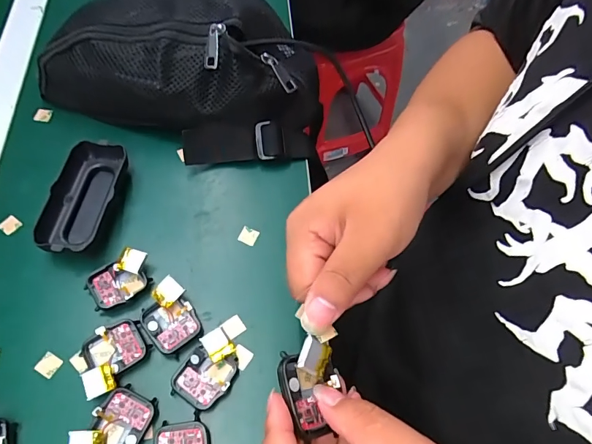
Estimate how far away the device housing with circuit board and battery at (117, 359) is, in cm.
31.0
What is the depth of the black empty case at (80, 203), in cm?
36.8
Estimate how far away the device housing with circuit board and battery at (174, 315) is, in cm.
32.3
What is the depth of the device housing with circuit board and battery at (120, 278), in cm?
33.6
